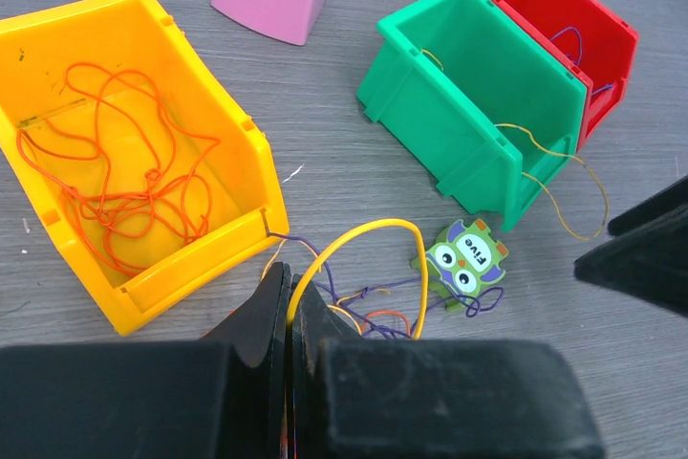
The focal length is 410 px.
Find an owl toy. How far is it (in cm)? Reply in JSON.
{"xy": [466, 255], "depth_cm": 31.2}
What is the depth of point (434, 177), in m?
0.36
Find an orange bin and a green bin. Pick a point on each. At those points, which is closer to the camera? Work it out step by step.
Orange bin: pixel (10, 56), depth ≈ 23.5 cm
Green bin: pixel (503, 83), depth ≈ 36.6 cm
Compare the depths: 23.5 < 36.6
Answer: orange bin
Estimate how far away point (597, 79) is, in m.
0.41
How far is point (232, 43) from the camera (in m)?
0.36
